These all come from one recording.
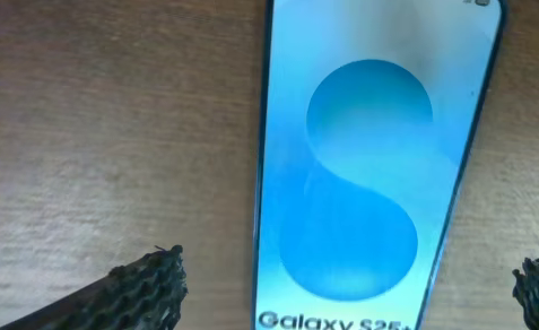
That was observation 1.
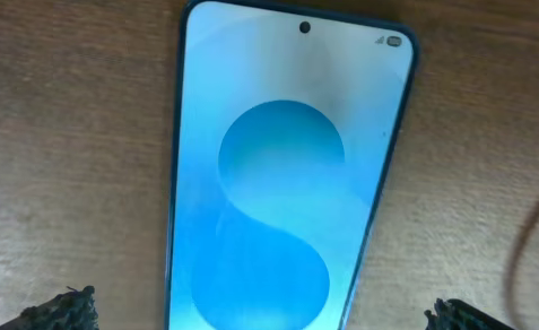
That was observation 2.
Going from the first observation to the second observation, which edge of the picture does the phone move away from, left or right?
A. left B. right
B
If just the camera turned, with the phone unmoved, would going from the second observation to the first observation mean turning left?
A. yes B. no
A
